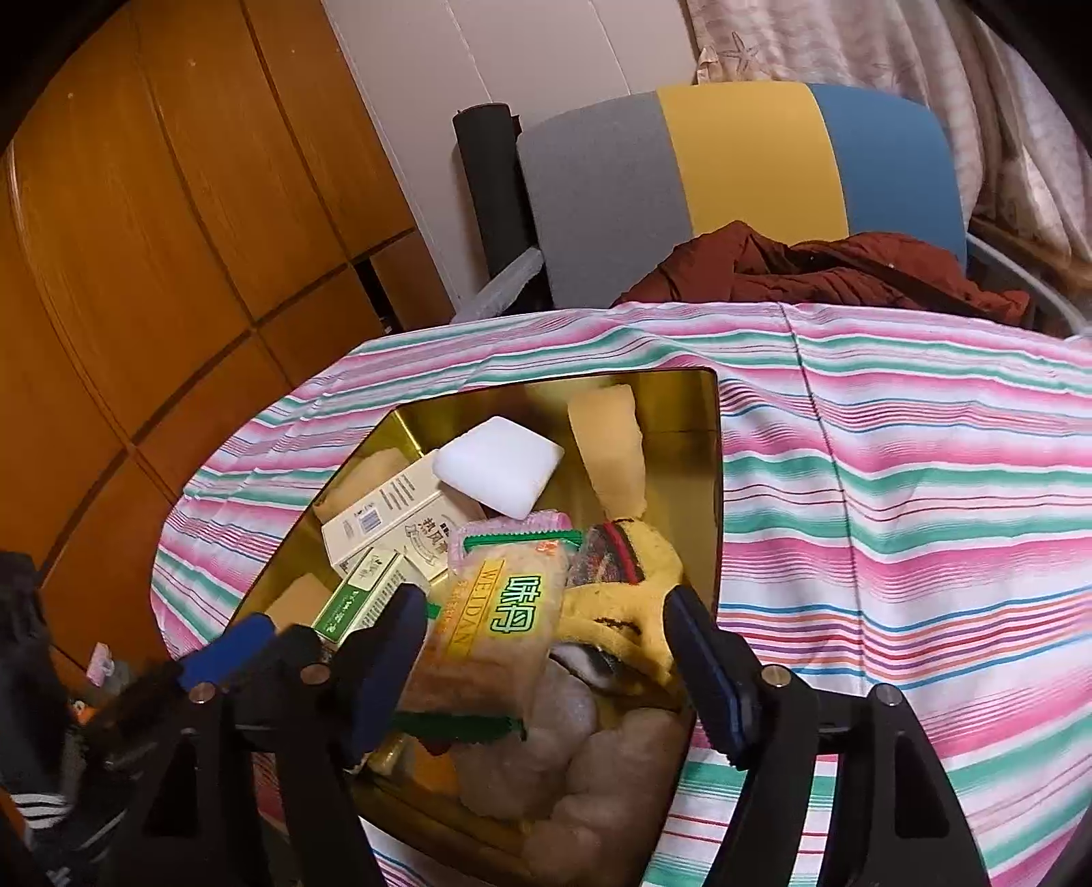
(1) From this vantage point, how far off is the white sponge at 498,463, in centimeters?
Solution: ~22.5 centimeters
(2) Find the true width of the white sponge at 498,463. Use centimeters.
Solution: ~5.6 centimeters
